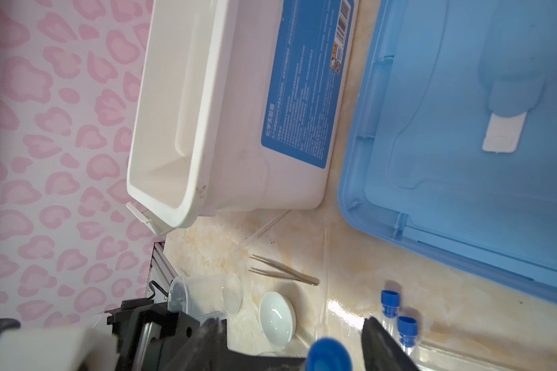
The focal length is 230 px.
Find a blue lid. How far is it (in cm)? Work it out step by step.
Position in the image: (328, 364)
Edge pixels: (305, 368), (351, 364)
Apparent size = √((351 − 305)² + (368 − 364)²) = 46 px
True size ≈ 1.7 cm
Depth = focal length × true size ÷ apparent size = 230 × 1.7 ÷ 46 = 8.5 cm
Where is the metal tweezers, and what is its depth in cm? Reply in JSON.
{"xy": [294, 275], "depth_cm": 30.4}
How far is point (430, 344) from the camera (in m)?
0.190
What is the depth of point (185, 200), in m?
0.152
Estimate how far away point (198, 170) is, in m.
0.142
